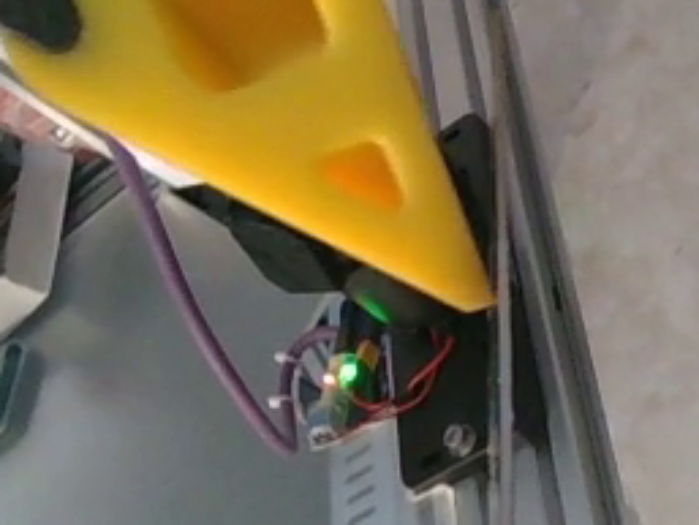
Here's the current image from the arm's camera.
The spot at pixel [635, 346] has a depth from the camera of 16.1 inches.
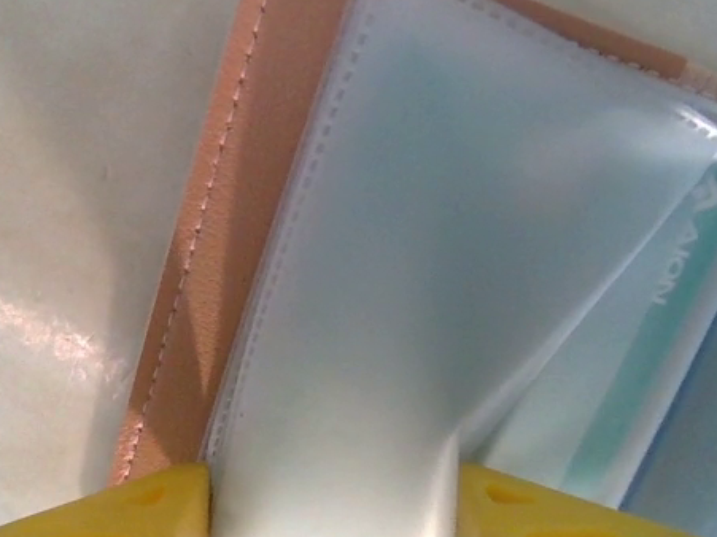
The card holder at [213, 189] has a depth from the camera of 3.4 inches.
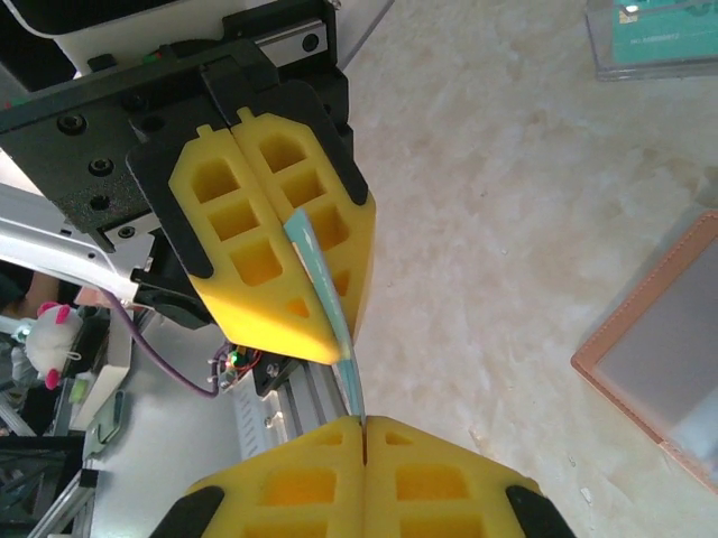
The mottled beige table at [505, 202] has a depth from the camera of 12.7 inches.
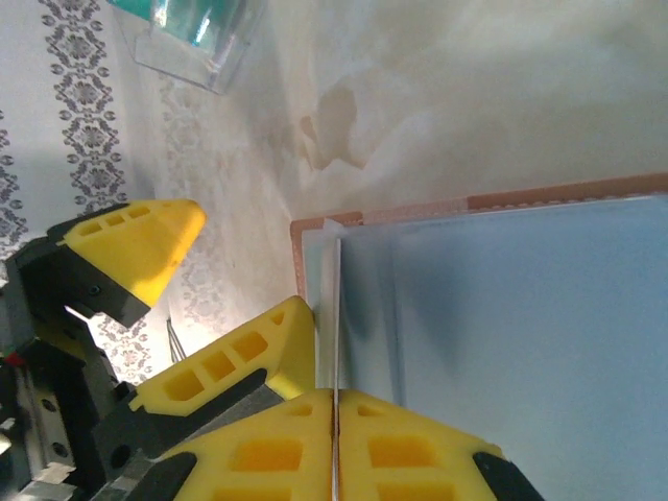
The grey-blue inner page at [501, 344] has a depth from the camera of 3.4 inches.
